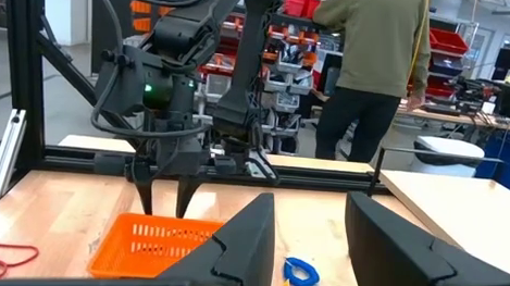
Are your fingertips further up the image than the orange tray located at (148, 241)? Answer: yes
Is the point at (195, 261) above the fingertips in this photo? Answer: no
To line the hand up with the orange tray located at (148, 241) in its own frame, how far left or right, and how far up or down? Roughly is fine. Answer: 7 inches left, then 9 inches down
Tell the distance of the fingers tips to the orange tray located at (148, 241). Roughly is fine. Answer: ~16 inches
